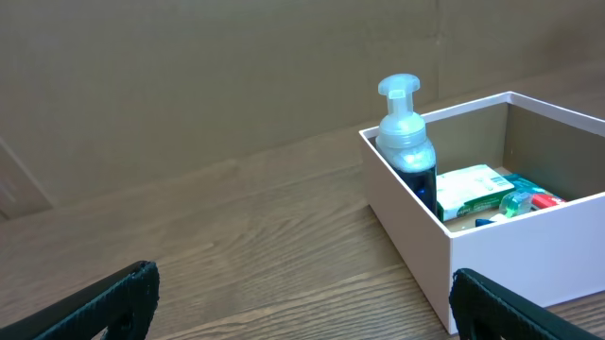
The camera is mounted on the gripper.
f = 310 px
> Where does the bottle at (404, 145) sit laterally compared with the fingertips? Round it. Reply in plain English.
The TCP must translate sideways to align with the bottle at (404, 145), by 4 inches to the right.
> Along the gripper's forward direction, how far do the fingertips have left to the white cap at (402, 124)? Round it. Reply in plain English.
The approach depth from the fingertips to the white cap at (402, 124) is about 8 inches.
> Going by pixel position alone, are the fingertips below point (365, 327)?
No.
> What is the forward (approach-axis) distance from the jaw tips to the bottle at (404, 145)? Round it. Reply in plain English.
The gripper's remaining advance to be level with the bottle at (404, 145) is 7 inches.
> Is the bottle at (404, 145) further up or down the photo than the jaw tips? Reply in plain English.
The bottle at (404, 145) is further up in the photo.
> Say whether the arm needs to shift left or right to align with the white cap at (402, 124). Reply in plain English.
To line up with the white cap at (402, 124), the gripper must shift right.
